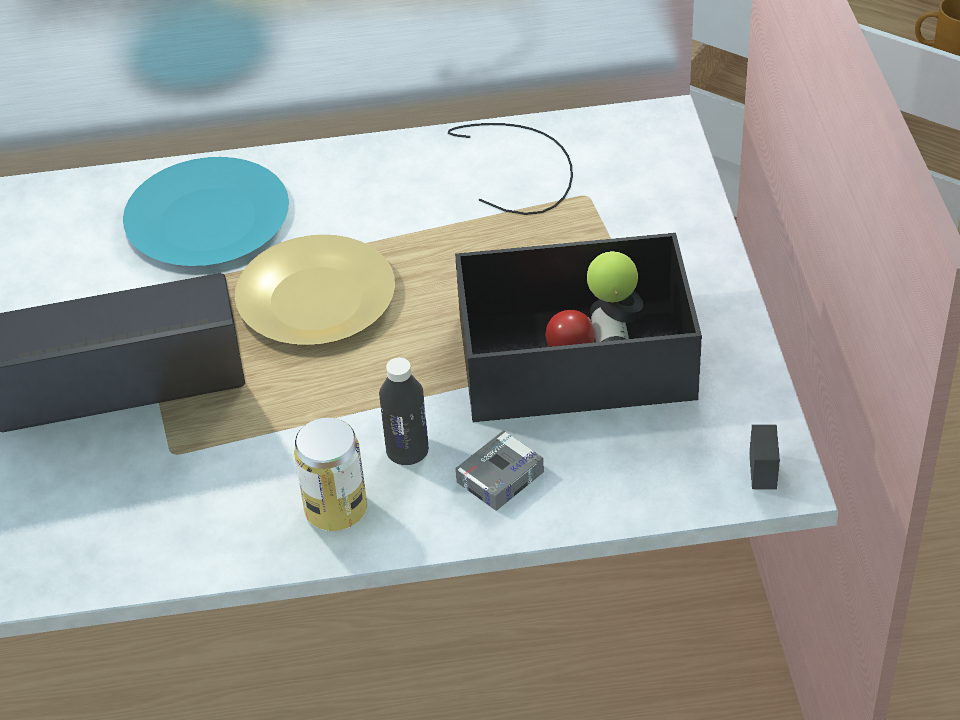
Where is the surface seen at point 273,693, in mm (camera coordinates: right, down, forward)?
(-355, 573, 3178)

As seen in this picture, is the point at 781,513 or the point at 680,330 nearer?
the point at 781,513

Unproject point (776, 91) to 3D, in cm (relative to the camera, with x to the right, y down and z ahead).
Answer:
(43.7, -39.6, 273.0)

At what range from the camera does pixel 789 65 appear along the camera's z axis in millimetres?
2633

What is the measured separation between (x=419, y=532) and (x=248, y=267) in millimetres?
539

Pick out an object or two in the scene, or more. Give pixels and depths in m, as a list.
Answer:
- laptop (118, 362): 2.335 m

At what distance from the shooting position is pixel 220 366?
7.940 feet

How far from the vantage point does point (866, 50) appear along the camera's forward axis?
2298mm

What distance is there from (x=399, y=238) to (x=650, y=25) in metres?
0.538

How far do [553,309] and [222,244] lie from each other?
505mm

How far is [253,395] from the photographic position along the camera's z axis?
98.03 inches

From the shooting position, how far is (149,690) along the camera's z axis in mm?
3194

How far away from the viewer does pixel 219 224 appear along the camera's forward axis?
8.970 feet

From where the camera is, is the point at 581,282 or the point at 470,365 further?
the point at 581,282

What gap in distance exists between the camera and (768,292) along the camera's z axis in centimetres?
295.3

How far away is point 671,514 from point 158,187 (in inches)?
38.33

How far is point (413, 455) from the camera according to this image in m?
2.379

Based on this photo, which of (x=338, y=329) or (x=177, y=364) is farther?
(x=338, y=329)
